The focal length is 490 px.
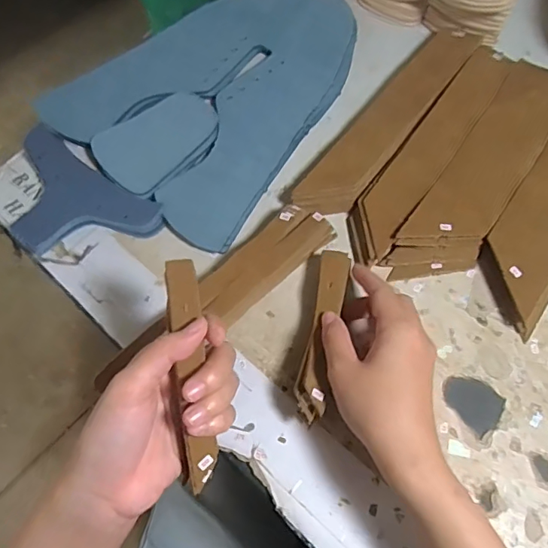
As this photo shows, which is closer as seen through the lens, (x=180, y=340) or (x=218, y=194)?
(x=180, y=340)

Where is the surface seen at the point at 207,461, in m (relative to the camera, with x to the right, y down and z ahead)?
(-0.038, 0.107, 0.282)

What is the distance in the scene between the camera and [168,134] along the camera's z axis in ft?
1.440

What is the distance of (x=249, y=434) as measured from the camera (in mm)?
342

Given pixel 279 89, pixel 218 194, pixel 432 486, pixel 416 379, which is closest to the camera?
pixel 432 486

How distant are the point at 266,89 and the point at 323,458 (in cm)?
32.4

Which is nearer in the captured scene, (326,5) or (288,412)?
(288,412)

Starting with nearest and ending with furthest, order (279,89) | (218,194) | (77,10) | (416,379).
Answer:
(416,379), (218,194), (279,89), (77,10)

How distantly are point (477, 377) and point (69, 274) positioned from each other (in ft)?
1.063

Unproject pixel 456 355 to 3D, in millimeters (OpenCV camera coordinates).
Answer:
(135, 60, 364)

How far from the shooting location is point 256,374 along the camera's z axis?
36.0 centimetres

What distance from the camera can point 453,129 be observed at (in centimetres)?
42.3

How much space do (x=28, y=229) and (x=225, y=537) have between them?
1.121ft

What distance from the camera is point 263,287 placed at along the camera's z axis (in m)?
0.376

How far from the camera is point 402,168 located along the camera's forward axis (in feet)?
1.341

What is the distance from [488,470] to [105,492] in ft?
0.803

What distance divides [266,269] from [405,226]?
0.368 feet

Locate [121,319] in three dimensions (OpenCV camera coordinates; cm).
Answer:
(-11.8, 3.5, 38.1)

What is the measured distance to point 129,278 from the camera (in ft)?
1.301

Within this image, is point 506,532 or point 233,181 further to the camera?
point 233,181

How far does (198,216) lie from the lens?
1.329 feet

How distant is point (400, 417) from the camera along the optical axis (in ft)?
0.907

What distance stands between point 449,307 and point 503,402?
0.253 ft
